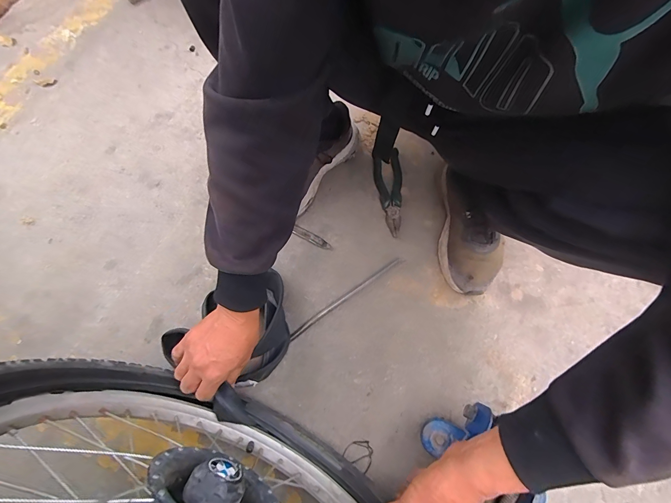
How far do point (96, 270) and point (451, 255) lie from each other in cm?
67.9

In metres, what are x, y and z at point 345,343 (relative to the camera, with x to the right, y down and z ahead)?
(0.017, 0.169, 0.575)

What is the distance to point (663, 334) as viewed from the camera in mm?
216

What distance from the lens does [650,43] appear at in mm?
184

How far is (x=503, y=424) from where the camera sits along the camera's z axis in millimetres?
309

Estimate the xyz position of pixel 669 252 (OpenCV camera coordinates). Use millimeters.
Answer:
(234, 1, 220)

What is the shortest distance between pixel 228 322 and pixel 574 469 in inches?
14.92

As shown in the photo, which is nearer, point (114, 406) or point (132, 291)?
point (114, 406)

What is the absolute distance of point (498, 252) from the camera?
0.569 metres

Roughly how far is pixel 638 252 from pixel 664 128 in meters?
0.103

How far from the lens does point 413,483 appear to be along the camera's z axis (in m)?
0.335

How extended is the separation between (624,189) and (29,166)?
1.006m

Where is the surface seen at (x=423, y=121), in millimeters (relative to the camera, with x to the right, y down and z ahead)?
(117, -174, 421)

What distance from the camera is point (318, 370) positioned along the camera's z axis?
1.842ft

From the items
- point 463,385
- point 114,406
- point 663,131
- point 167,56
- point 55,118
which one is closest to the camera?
point 663,131

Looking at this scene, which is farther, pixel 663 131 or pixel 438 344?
pixel 438 344

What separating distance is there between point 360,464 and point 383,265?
13.40 inches

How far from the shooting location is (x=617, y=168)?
278 millimetres

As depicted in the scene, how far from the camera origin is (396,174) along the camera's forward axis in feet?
2.155

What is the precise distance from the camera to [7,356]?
1.835ft

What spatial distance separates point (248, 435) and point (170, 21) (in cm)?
98.3

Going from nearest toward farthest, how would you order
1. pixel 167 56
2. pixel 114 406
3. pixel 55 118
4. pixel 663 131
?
pixel 663 131 → pixel 114 406 → pixel 55 118 → pixel 167 56
